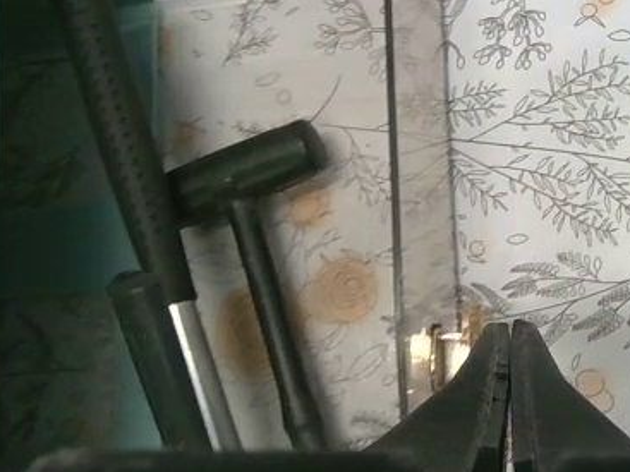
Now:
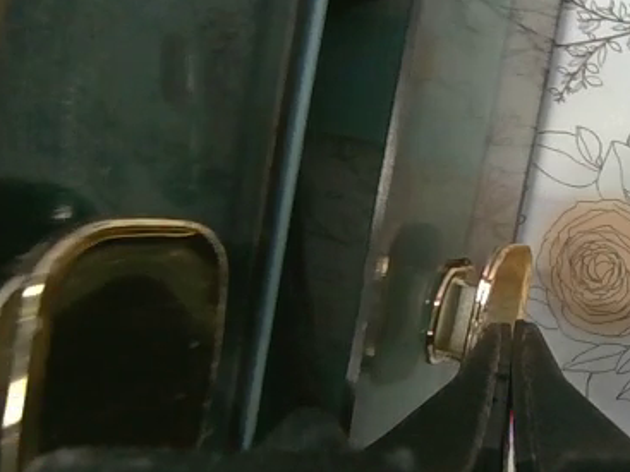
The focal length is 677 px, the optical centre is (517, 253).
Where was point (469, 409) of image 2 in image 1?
on the gripper
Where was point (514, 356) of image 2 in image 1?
on the gripper
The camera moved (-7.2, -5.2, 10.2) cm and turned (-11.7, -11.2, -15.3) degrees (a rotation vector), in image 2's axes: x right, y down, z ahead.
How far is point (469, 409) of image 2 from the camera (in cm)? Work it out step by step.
Same point in image 1: it moves with the camera, so can't triangulate
Depth ≈ 9.5 cm
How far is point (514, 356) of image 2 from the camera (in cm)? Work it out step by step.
Same point in image 1: it moves with the camera, so can't triangulate
Depth ≈ 12.2 cm
